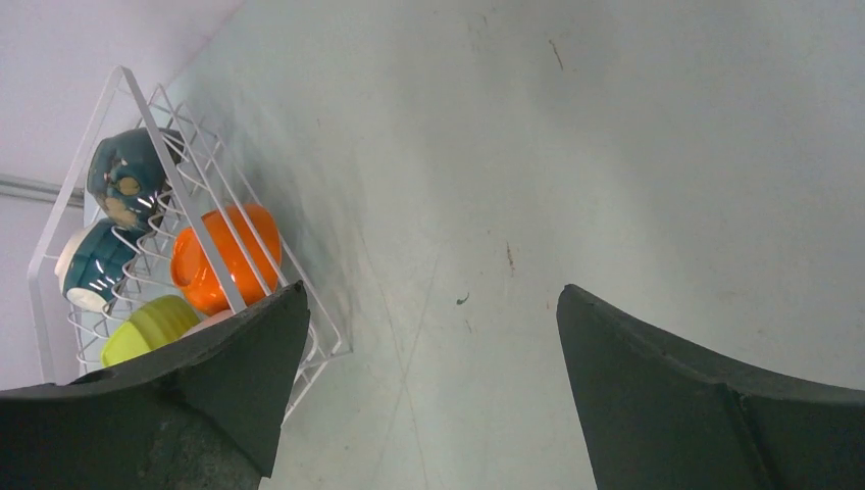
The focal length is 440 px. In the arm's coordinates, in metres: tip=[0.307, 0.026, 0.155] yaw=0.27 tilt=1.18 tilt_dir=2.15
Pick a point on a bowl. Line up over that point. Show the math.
Bowl: at (193, 276)
Spot straight below the gripper: (576, 310)
Offset right in the picture ≈ -0.309 m
Offset up in the picture ≈ 0.035 m
Picture right, in the arm's axes = (cos(yaw), sin(yaw)) = (cos(0.27), sin(0.27)) = (0.964, 0.267)
Picture up, in the arm's axes = (-sin(yaw), cos(yaw)) = (-0.267, 0.964)
Move = offset right × picture right + offset up × picture up = -0.309 × (0.964, 0.267) + 0.035 × (-0.267, 0.964) = (-0.307, -0.049) m
New position = tip + move = (0.307, 0.026) + (-0.307, -0.049) = (0.000, -0.023) m
Distance to move = √((-0.307)² + (-0.049)²) = 0.311 m
Lined up before the move (within 0.02 m)? 0.311 ≥ 0.02, so no
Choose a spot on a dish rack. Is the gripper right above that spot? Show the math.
Dish rack: at (208, 186)
Spot straight below the gripper: (576, 310)
Offset right in the picture ≈ -0.299 m
Offset up in the picture ≈ 0.115 m
Picture right, in the arm's axes = (cos(yaw), sin(yaw)) = (cos(0.27), sin(0.27)) = (0.964, 0.267)
Picture up, in the arm's axes = (-sin(yaw), cos(yaw)) = (-0.267, 0.964)
Move = offset right × picture right + offset up × picture up = -0.299 × (0.964, 0.267) + 0.115 × (-0.267, 0.964) = (-0.319, 0.031) m
New position = tip + move = (0.307, 0.026) + (-0.319, 0.031) = (-0.012, 0.057) m
Distance to move = √((-0.319)² + 0.031²) = 0.321 m
Lined up (within 0.02 m)? 0.321 ≥ 0.02, so no
